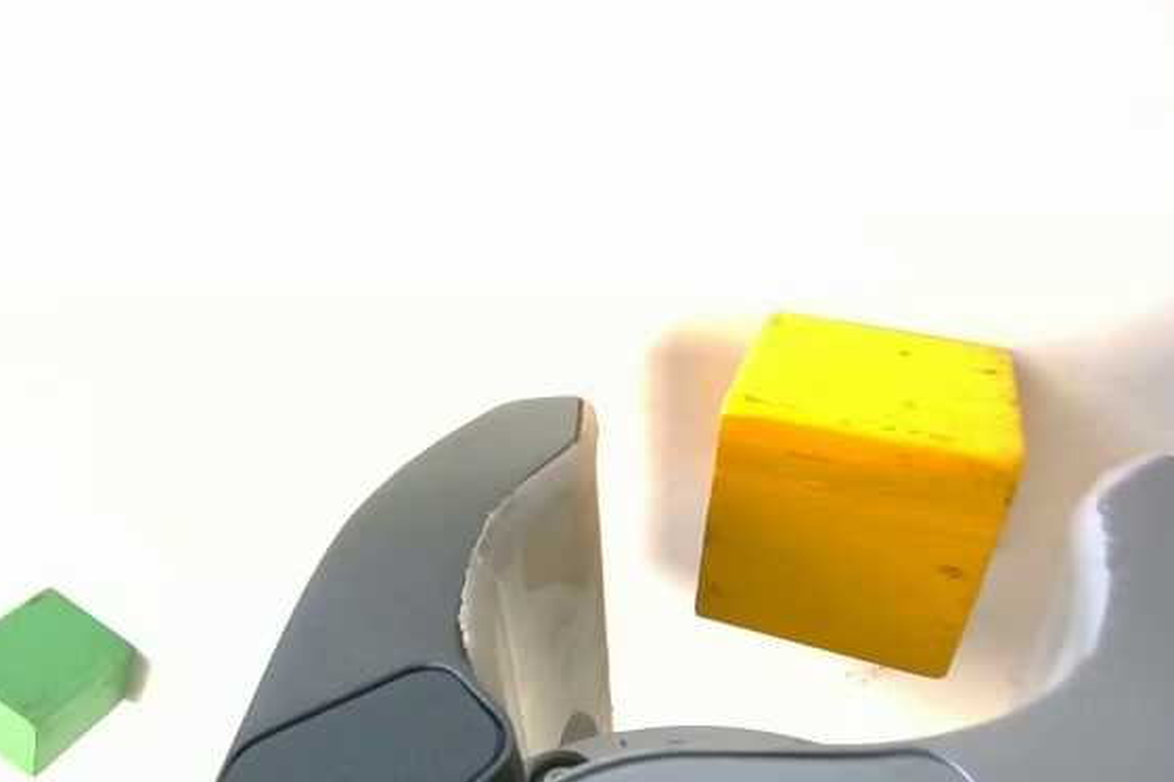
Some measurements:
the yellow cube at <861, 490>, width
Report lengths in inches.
Around 1.6 inches across.
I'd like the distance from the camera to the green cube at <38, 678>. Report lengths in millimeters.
About 273 millimeters from the camera.
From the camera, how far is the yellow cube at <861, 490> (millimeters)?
About 115 millimeters from the camera.
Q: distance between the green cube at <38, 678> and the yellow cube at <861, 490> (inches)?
Straight line: 11.1 inches.
